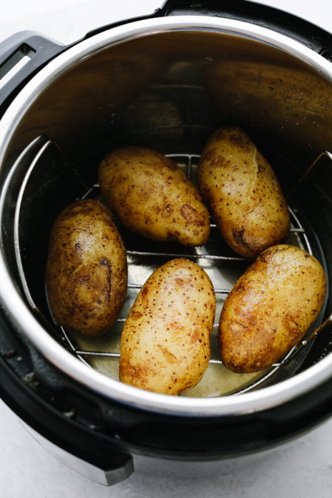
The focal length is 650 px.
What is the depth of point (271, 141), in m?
0.544
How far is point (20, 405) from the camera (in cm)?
38.8
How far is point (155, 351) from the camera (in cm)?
43.5
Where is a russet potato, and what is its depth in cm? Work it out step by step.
Location: (85, 269)
Opposite edges: (84, 200), (87, 334)
Size in pixels = √((87 - 84)² + (334 - 200)²) = 134 px
True size ≈ 9.8 cm
Depth = focal length · true size / size in pixels = 650 · 9.8 / 134 = 47.5 cm
